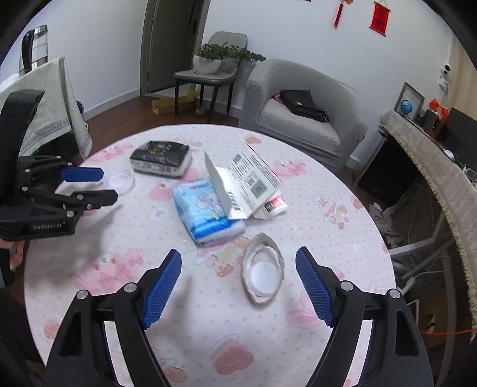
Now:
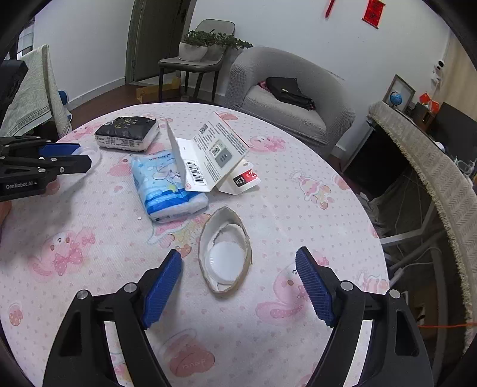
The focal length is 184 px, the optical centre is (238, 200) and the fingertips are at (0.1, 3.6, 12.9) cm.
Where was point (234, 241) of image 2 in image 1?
[268, 260]
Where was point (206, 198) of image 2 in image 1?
[244, 224]
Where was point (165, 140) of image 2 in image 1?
[197, 165]
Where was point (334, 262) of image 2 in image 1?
[349, 276]
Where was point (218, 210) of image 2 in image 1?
[257, 236]
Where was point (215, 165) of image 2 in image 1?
[250, 195]
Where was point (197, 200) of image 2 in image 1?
[236, 226]
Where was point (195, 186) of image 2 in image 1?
[235, 214]
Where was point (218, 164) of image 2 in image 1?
[254, 194]
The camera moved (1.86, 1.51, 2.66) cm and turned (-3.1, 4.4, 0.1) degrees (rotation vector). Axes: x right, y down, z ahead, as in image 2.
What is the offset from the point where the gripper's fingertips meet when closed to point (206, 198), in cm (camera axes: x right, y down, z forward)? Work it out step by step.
Match in image 1: (244, 224)
Lens distortion: small
Without the rotation = (244, 224) rotated by (3.1, -4.4, -0.1) degrees = (230, 214)
Shift in x = 230 − 206 = 24 px
Pixels from centre = 230 − 238 = -8 px
Depth = (focal length × move right − pixels from centre × move ahead) / shift = (184 × 1.86 − (-8) × 2.66) / 24 = (342.24 − (-21.28)) / 24 = 363.52 / 24 = 15.1 cm
Right of the camera = (x − centre x) × depth / focal length = (206 − 238) × 15.1 / 184 = -2.6 cm
Down from the camera = (y − centre y) × depth / focal length = (198 − 200) × 15.1 / 184 = -0.2 cm
Offset = (right, down, depth) − fingertips = (-2.6, -0.2, 15.1) − (0.1, 3.6, 12.9) = (-2.7, -3.8, 2.2) cm
Between the fingers? no
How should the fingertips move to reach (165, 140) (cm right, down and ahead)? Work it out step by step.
Match in image 1: (197, 165)
Lens distortion: too large to triangulate
Depth by eye ≈ 20.6 cm
Right of the camera ≈ -9.1 cm
Down from the camera ≈ -7.4 cm
Offset = (right, down, depth) − fingertips = (-9.1, -7.4, 20.6) − (0.1, 3.6, 12.9) = (-9.2, -11.0, 7.7) cm
Between the fingers? no
